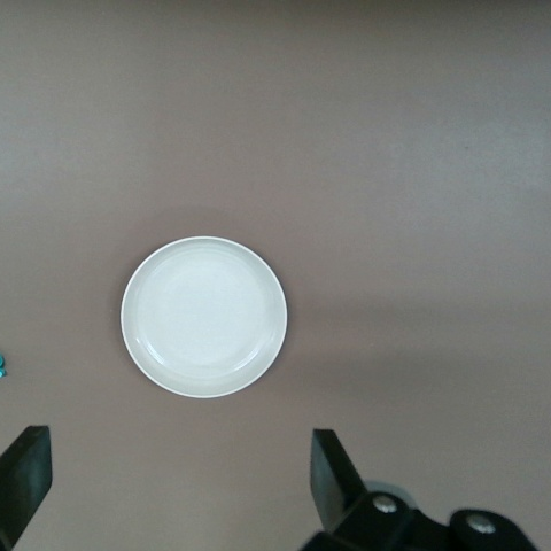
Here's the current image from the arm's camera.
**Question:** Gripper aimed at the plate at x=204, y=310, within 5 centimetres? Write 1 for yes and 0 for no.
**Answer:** 1

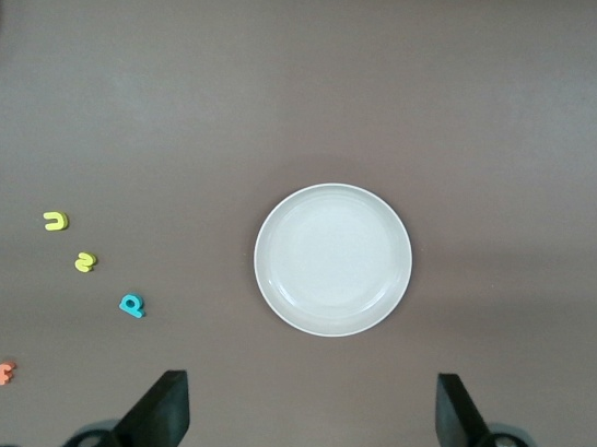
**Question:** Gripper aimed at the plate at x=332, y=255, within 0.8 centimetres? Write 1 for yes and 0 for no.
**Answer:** 0

